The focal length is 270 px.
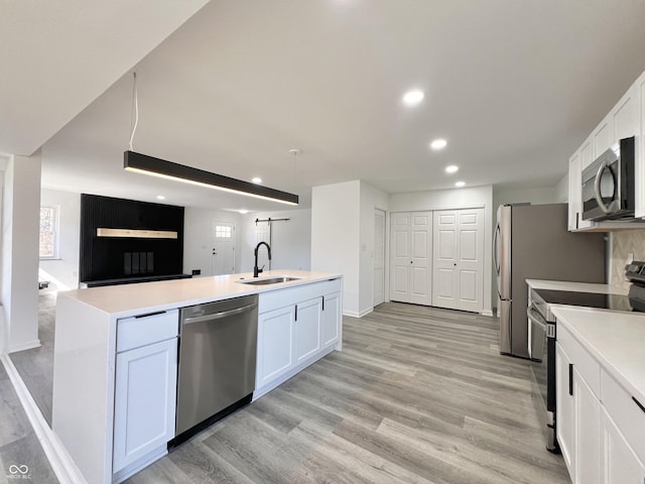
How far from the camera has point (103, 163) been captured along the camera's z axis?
405cm

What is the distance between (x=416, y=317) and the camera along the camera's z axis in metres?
4.82

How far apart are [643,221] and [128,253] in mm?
9143

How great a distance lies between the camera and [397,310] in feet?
17.4

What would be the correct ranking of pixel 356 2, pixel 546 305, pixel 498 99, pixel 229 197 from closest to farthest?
1. pixel 356 2
2. pixel 546 305
3. pixel 498 99
4. pixel 229 197

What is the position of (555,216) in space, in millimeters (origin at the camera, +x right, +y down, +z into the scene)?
(2578, -284, 2957)

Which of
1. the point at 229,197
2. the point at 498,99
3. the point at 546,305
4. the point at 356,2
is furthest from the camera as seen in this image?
the point at 229,197

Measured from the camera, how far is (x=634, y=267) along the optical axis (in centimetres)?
201

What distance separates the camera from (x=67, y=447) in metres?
1.60

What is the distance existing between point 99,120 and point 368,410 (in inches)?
141

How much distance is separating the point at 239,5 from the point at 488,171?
13.4ft

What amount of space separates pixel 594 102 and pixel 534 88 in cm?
64

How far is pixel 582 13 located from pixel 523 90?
68 cm

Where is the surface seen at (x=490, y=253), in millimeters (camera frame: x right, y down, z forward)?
(3164, 219, 5047)

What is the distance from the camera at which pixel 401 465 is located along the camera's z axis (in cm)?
157

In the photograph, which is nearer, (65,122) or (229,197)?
(65,122)

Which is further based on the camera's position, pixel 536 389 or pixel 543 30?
pixel 536 389

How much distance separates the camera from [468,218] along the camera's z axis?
17.2 ft

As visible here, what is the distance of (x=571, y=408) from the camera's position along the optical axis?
54.6 inches

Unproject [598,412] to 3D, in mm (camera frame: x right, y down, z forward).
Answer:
(1092, 677, 1061)

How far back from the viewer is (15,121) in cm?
215

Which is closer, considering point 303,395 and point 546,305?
point 546,305

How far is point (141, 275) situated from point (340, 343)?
6.76 metres
